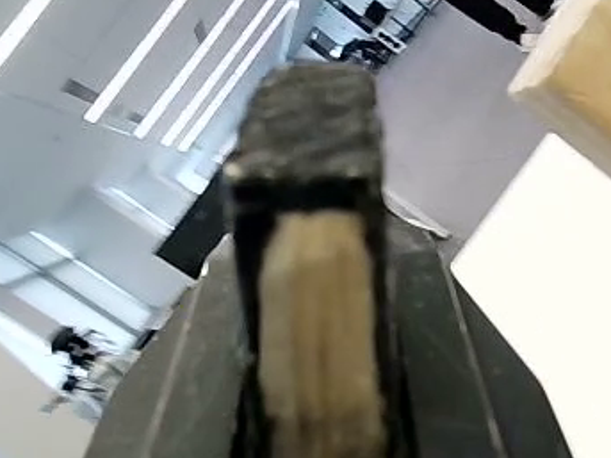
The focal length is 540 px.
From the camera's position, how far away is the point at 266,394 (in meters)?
0.060

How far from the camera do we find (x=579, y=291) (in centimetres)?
43.4

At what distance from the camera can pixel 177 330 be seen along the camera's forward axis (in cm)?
7.2

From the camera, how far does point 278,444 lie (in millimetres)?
62

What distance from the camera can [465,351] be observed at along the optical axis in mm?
66

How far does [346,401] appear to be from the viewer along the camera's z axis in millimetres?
60

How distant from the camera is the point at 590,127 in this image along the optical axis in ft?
0.326

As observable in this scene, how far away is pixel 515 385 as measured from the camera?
64 mm

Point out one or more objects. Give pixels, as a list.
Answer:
- black-tipped wooden bar (312, 341)
